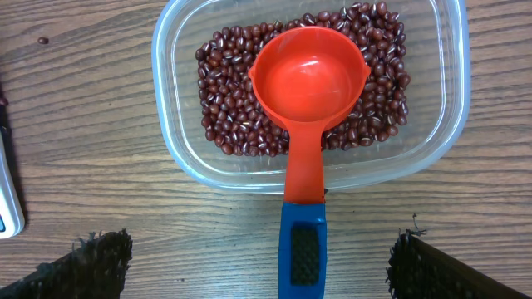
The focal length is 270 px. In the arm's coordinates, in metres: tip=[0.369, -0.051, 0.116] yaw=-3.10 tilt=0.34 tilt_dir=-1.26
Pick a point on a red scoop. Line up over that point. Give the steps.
Red scoop: pixel (312, 83)
Going straight down, the gripper lands at: (278, 176)
Gap right in the picture ≈ 0.022 m
Gap up in the picture ≈ 0.067 m
Picture right, in the arm's axes = (cos(yaw), sin(yaw)) = (cos(-3.10), sin(-3.10)) = (-0.999, -0.042)
Picture up, in the arm's axes = (-sin(yaw), cos(yaw)) = (0.042, -0.999)
Move = gap right · picture right + gap up · picture up = 0.022 · (-0.999, -0.042) + 0.067 · (0.042, -0.999) = (-0.019, -0.068) m
New position = tip + move = (0.369, -0.051) + (-0.019, -0.068) = (0.350, -0.119) m
Distance to move = √((-0.019)² + (-0.068)²) = 0.071 m
Lined up to begin with (within 0.02 m)? 0.071 ≥ 0.02, so no
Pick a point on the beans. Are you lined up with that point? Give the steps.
Beans: pixel (225, 92)
Going straight down, the gripper lands at: (278, 176)
Gap right in the picture ≈ -0.034 m
Gap up in the picture ≈ 0.062 m
Picture right, in the arm's axes = (cos(yaw), sin(yaw)) = (cos(-3.10), sin(-3.10)) = (-0.999, -0.042)
Picture up, in the arm's axes = (-sin(yaw), cos(yaw)) = (0.042, -0.999)
Move = gap right · picture right + gap up · picture up = -0.034 · (-0.999, -0.042) + 0.062 · (0.042, -0.999) = (0.037, -0.061) m
New position = tip + move = (0.369, -0.051) + (0.037, -0.061) = (0.406, -0.112) m
Distance to move = √(0.037² + (-0.061)²) = 0.071 m
Lined up (within 0.02 m)? 0.071 ≥ 0.02, so no
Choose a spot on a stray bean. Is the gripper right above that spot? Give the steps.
Stray bean: pixel (41, 38)
Going straight down, the gripper lands at: (278, 176)
Gap right in the picture ≈ -0.204 m
Gap up in the picture ≈ 0.113 m
Picture right, in the arm's axes = (cos(yaw), sin(yaw)) = (cos(-3.10), sin(-3.10)) = (-0.999, -0.042)
Picture up, in the arm's axes = (-sin(yaw), cos(yaw)) = (0.042, -0.999)
Move = gap right · picture right + gap up · picture up = -0.204 · (-0.999, -0.042) + 0.113 · (0.042, -0.999) = (0.209, -0.104) m
New position = tip + move = (0.369, -0.051) + (0.209, -0.104) = (0.578, -0.155) m
Distance to move = √(0.209² + (-0.104)²) = 0.233 m
Lined up (within 0.02 m)? 0.233 ≥ 0.02, so no
